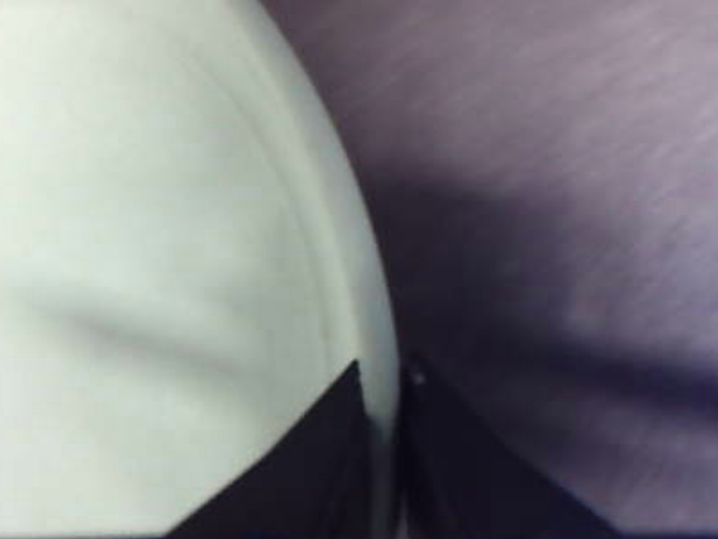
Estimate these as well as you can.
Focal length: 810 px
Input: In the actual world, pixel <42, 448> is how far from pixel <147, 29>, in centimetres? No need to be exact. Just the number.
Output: 10
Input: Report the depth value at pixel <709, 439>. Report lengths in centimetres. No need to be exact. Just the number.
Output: 14
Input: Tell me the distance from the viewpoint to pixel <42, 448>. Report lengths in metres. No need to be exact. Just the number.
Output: 0.20
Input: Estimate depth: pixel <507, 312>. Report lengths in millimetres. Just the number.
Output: 156
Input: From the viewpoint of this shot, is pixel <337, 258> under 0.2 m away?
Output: yes
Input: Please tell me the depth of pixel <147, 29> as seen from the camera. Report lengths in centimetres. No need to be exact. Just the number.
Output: 16
